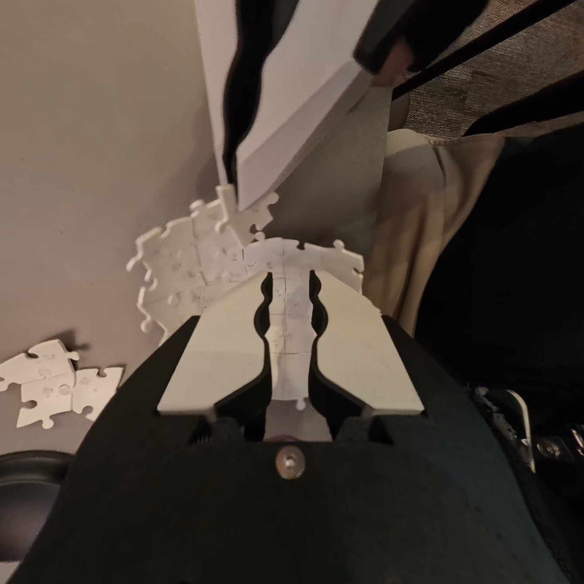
**How far from the camera would you say the surface at (576, 155) is?**
In camera coordinates, the surface at (576, 155) has a depth of 15.3 cm.

**Compute the depth of the surface at (227, 52) in camera coordinates.**
The distance between the lens and the surface at (227, 52) is 7.1 cm.

**I'm wondering how far the surface at (233, 34) is from the surface at (174, 255).**
Taking depth into account, the surface at (174, 255) and the surface at (233, 34) are 7.8 cm apart.

**does the surface at (197, 210) exceed 8 cm in distance from the camera
(Y/N)**
Y

**Give me the depth of the surface at (224, 310).**
From where the picture was taken, the surface at (224, 310) is about 9.6 cm away.

**At what distance from the camera does the surface at (174, 255) appear?**
The distance from the camera to the surface at (174, 255) is 11.0 cm.

**Would you say the surface at (184, 331) sits under 10 cm away from the camera? (Y/N)**
Y

**the camera and the surface at (233, 34) less than 10 cm apart? (Y/N)**
Y

